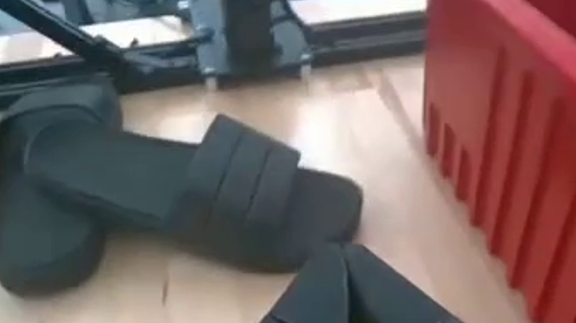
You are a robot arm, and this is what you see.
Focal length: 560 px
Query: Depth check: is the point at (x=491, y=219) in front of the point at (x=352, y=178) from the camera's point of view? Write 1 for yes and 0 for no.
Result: 1
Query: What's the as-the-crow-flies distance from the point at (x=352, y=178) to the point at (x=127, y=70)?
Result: About 28.4 cm, straight-line.
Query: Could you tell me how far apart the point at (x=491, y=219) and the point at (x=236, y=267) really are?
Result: I'd say 19.3 cm.
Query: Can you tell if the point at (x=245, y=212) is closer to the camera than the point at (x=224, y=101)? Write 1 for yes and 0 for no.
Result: 1
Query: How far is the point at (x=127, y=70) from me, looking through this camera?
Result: I'd estimate 61.6 cm.
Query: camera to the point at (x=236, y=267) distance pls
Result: That's 42.8 cm.
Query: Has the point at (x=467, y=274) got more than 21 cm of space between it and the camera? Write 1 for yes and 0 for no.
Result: 1
